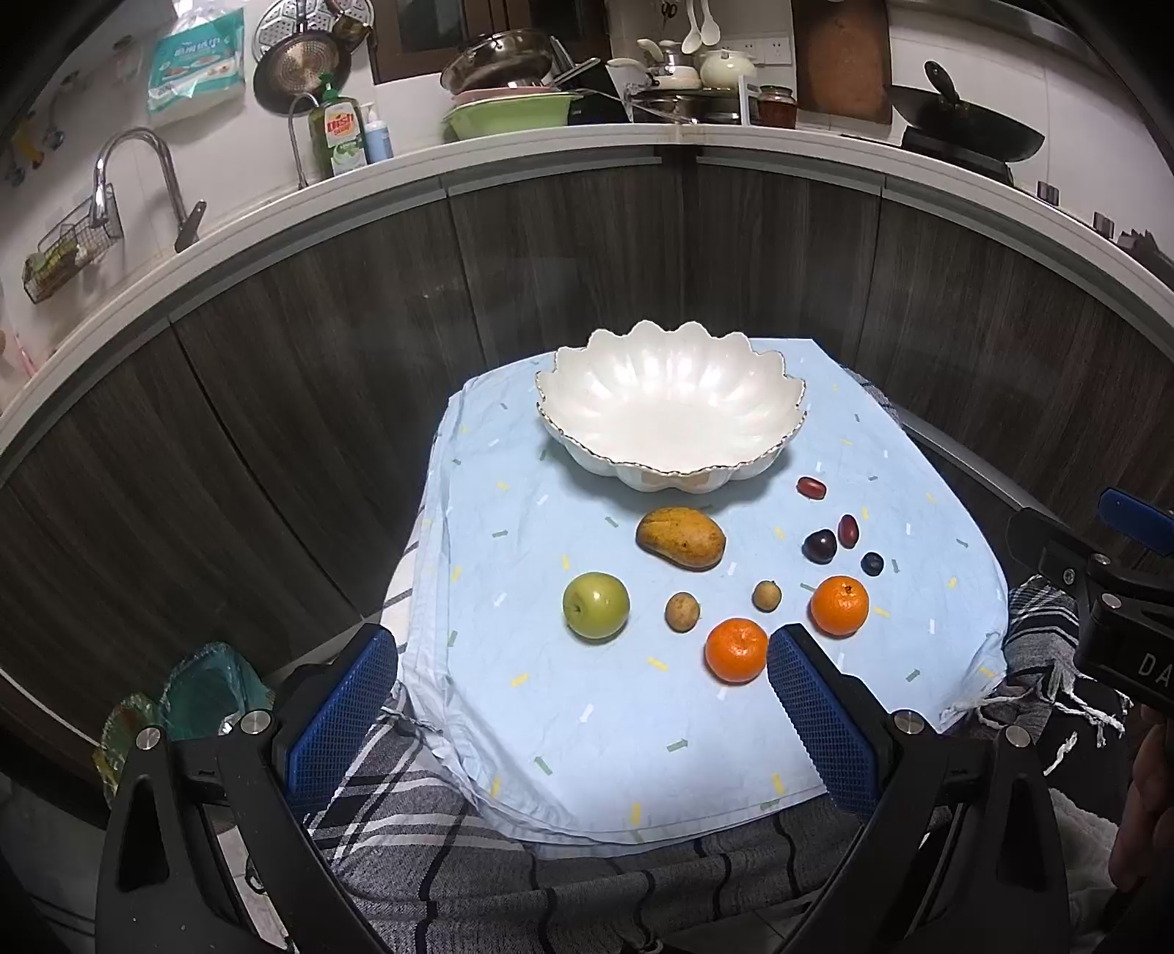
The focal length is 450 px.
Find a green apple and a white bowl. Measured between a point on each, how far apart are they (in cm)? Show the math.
Green apple: at (596, 604), depth ≈ 30.2 cm
White bowl: at (654, 409), depth ≈ 51.4 cm
Offset across the image ≈ 19.1 cm
Depth offset = 51.4 - 30.2 = 21.2 cm
Straight-line distance = √(offset across the image² + depth offset²) = √(19.1² + 21.2²) = 28.5 cm
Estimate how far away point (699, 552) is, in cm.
34.3
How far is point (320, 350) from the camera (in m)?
0.496
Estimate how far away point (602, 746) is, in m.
0.264
